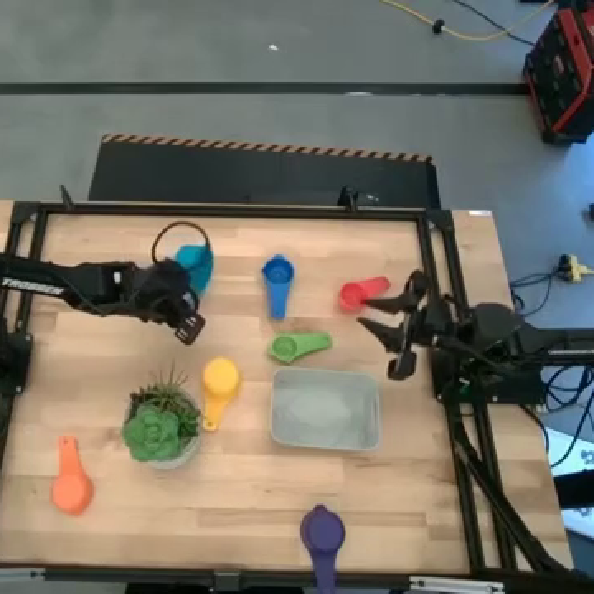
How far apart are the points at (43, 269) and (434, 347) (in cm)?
62.8
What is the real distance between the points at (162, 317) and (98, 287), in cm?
17.0
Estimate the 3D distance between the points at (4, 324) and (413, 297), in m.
0.717
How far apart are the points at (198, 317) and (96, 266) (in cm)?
20.1
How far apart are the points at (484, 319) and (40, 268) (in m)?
0.657
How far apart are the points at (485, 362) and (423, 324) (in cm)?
15.8
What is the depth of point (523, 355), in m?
0.850
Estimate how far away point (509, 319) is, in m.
0.790
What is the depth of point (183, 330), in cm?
92.3
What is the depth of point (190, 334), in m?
0.916
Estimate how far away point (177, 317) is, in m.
0.942
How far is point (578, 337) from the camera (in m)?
0.868
